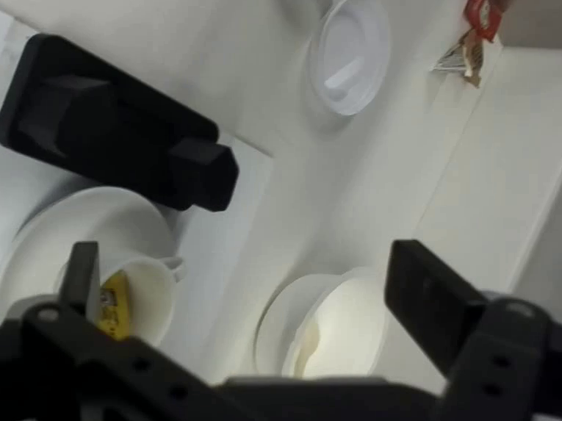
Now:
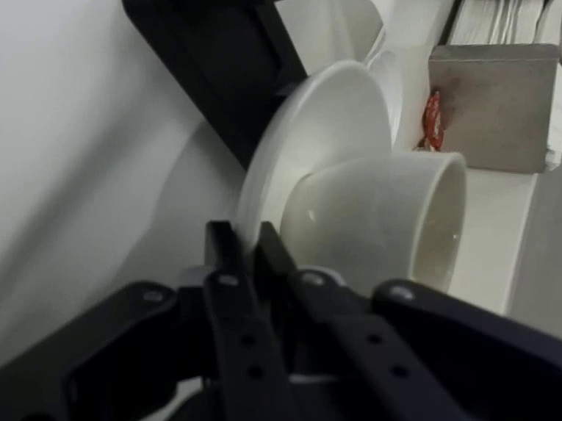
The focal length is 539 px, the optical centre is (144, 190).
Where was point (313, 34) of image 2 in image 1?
[242, 29]
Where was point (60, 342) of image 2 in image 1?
on the gripper
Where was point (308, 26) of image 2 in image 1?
[232, 26]
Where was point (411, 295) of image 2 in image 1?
on the gripper
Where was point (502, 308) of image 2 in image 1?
[543, 206]
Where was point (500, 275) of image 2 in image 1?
[548, 171]
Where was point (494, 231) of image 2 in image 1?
[550, 122]
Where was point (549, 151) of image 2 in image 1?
out of view
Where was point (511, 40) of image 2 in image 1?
out of view
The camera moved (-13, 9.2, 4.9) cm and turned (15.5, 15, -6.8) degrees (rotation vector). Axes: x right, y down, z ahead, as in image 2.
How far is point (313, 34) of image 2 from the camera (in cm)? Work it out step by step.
Match in image 1: (242, 29)
Lens distortion: small
With the camera's turn undone = (242, 29) rotated by (-15.5, -15, 6.8) degrees = (107, 185)
Shift in x = 107 - 313 = -206 px
Pixels from centre = 107 - 144 = -37 px
Depth = (focal length * move right - pixels from centre * move ahead) / shift = (539 * (-13) - (-37) * 4.9) / (-206) = (-7007 - (-181.3)) / (-206) = -6825.7 / (-206) = 33.1 cm
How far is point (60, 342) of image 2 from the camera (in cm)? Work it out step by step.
Match in image 1: it moves with the camera, so can't triangulate
Depth ≈ 10.4 cm
